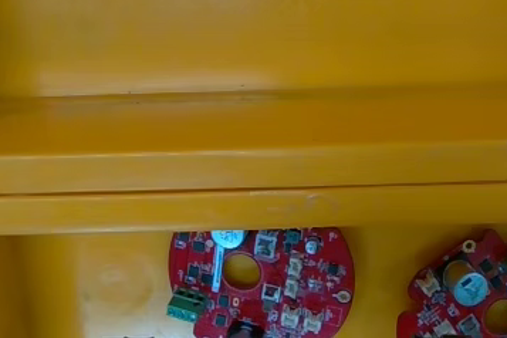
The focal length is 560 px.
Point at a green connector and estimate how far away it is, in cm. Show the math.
Position in the image: (181, 306)
Edge pixels: (171, 300), (205, 310)
Apparent size = sqrt((205 - 171)^2 + (310 - 300)^2) = 35 px
Real size: about 1.7 cm
Depth = focal length * real size / apparent size = 560 * 1.7 / 35 = 27.2 cm
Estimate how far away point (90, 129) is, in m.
0.220
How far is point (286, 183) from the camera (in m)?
0.198
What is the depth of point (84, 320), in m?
0.286
